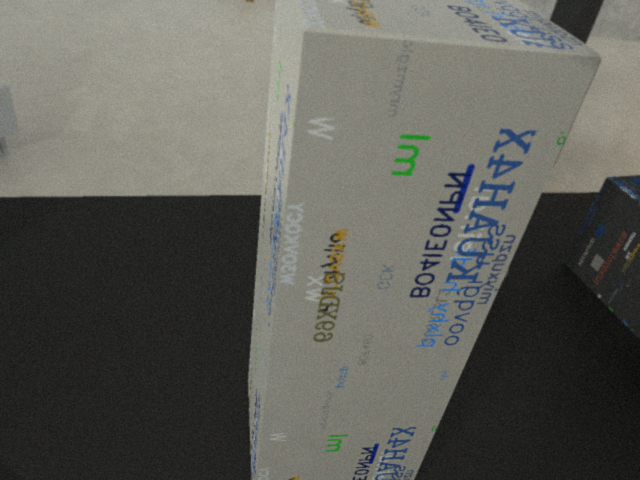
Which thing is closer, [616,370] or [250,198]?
[616,370]

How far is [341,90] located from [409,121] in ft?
0.058

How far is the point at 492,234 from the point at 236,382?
0.577ft

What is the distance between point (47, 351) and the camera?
27.8 centimetres

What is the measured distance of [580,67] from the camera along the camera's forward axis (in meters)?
0.118

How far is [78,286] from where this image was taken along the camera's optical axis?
0.316 metres

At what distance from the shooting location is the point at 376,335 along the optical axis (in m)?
0.165

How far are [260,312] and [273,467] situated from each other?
0.059 meters

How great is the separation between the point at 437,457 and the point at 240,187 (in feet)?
4.557

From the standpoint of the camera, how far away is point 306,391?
17.8 centimetres

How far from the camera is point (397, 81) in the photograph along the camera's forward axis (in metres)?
0.115

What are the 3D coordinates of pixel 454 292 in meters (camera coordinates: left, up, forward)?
(-0.039, -0.015, 0.157)

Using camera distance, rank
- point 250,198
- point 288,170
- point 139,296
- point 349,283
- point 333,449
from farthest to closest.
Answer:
point 250,198
point 139,296
point 333,449
point 349,283
point 288,170

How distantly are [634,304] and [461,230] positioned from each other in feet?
0.850

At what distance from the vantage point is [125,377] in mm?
271

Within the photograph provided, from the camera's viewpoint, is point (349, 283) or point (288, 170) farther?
point (349, 283)

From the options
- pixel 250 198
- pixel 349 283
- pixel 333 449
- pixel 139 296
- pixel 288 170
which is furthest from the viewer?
pixel 250 198

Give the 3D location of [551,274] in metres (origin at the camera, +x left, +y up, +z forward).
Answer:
(-0.164, -0.024, 0.383)

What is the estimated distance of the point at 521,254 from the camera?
398mm

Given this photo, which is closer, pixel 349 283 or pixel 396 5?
pixel 396 5

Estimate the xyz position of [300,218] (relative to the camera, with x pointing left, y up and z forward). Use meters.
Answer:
(0.005, 0.005, 0.134)

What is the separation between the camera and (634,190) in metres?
0.342

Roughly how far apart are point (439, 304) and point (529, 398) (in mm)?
168
